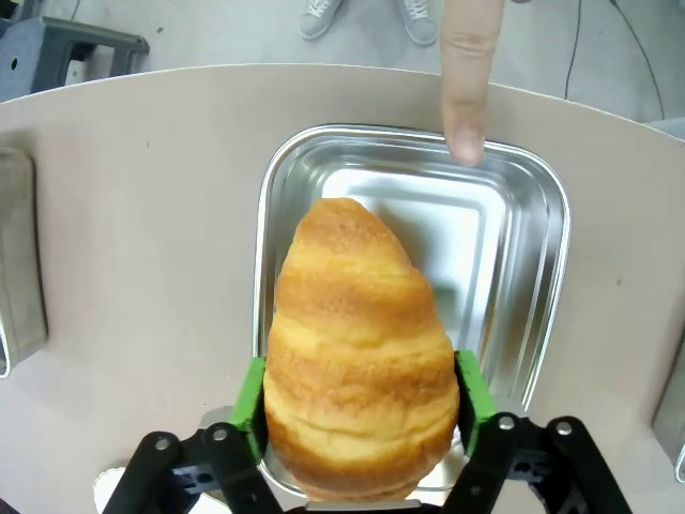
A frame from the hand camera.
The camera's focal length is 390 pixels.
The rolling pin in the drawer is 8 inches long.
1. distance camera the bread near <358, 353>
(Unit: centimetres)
about 9.9 centimeters
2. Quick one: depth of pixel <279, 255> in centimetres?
about 16.9 centimeters
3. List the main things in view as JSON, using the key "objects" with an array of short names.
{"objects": ["bread roll", "metal tray", "table", "robot gripper", "finger", "shoes"]}
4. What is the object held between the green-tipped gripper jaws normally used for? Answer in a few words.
Eating as food
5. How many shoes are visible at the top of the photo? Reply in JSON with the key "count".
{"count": 2}
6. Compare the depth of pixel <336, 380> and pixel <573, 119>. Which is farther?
pixel <573, 119>
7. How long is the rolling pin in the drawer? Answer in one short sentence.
The rolling pin is 8 inches long.
